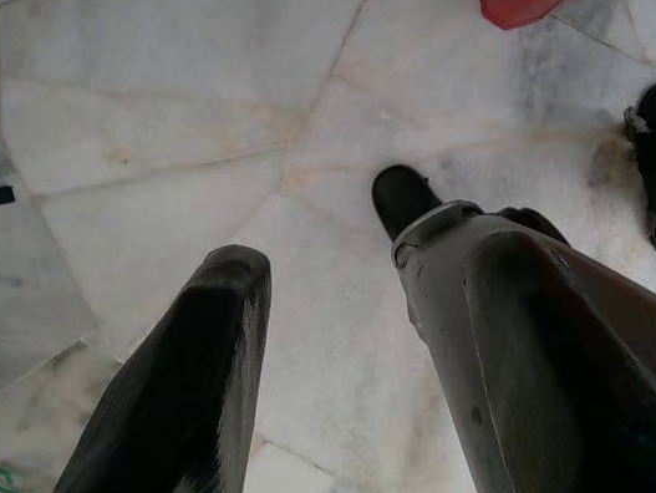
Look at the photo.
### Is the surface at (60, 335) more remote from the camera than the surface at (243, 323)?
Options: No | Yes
Yes

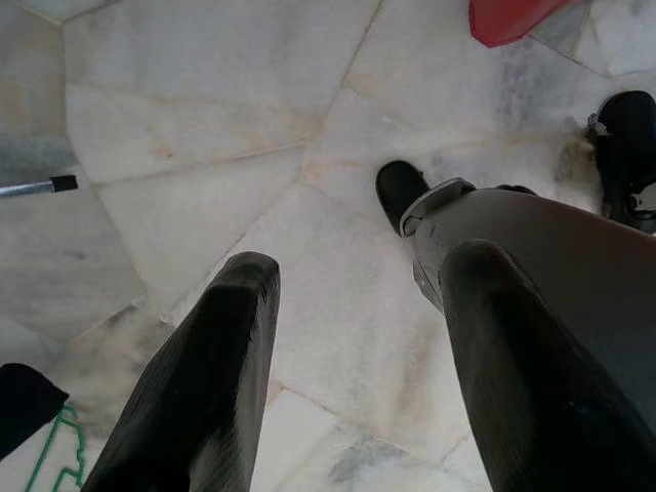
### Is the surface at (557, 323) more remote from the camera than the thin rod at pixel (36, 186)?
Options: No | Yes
No

